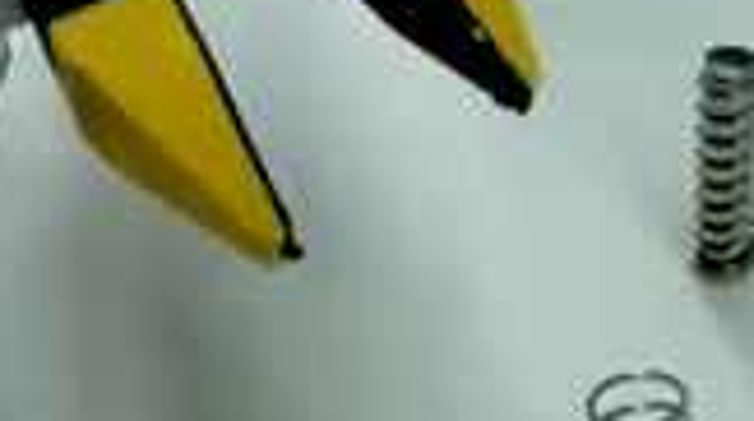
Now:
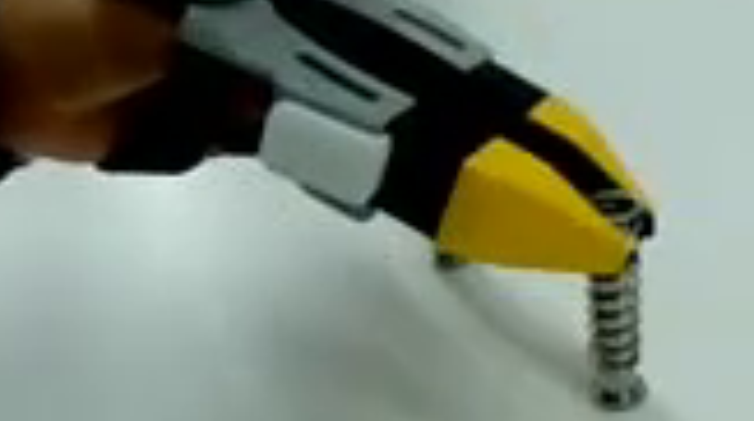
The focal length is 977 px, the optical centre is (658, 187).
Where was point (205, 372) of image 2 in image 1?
out of view
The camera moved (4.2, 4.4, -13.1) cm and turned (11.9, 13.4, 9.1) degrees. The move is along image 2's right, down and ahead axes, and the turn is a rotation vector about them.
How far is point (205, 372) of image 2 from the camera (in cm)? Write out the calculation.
In image 1: out of view, so can't triangulate
Depth by eye ≈ 29.4 cm
